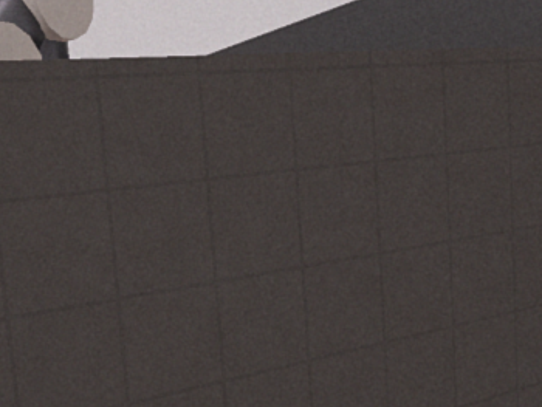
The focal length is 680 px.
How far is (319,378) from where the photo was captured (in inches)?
16.41

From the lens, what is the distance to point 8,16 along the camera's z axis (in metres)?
0.67

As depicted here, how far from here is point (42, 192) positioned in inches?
12.81

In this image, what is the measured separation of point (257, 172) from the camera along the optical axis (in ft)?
1.27

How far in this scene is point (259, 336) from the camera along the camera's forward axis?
0.39 m

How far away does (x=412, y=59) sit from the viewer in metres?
0.44

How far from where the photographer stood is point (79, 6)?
74.8 centimetres
